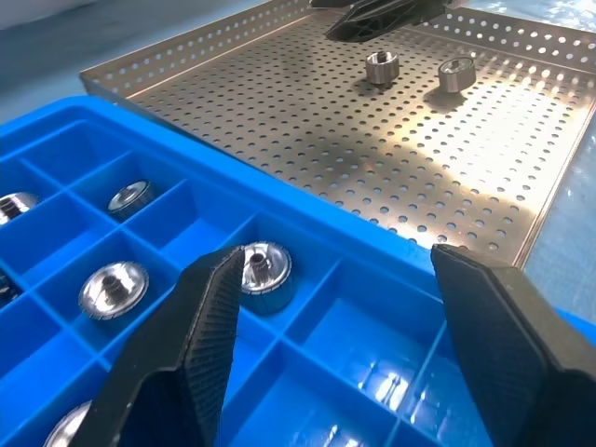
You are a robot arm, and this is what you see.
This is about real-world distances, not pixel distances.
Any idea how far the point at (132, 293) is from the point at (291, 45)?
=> 0.402 m
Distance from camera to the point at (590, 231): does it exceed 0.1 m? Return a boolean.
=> true
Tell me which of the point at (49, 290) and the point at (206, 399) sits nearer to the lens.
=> the point at (206, 399)
